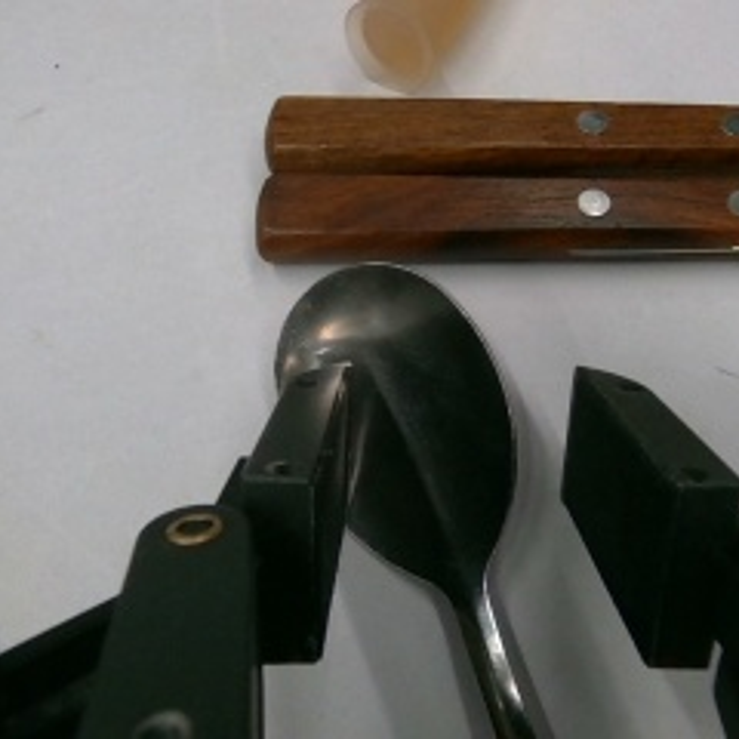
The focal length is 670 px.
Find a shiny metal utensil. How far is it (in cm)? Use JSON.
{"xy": [374, 318], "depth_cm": 9.9}
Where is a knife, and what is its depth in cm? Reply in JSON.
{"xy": [334, 133], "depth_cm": 12.3}
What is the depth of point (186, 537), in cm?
6.2
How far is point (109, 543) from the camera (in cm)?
10.8
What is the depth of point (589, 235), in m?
0.12
